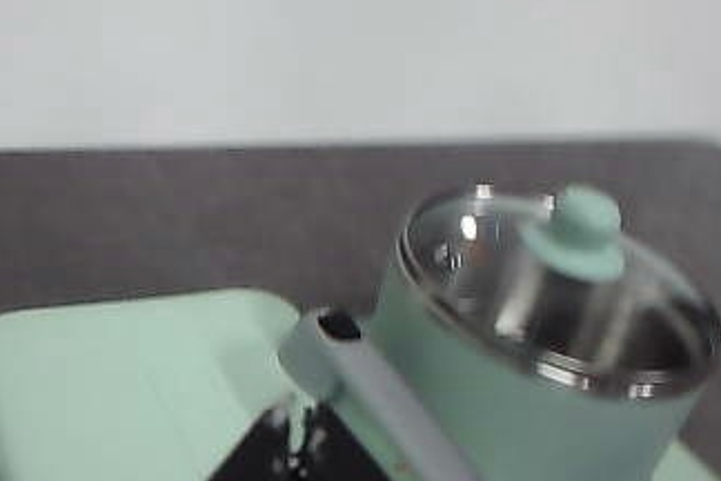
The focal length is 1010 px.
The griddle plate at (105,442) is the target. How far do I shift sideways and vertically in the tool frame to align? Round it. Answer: The sideways and vertical offset from the gripper's axis to the griddle plate at (105,442) is 3 inches to the left and 6 inches down.
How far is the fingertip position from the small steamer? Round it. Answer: It's 12 inches.
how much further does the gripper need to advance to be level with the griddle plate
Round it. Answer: About 9 inches.
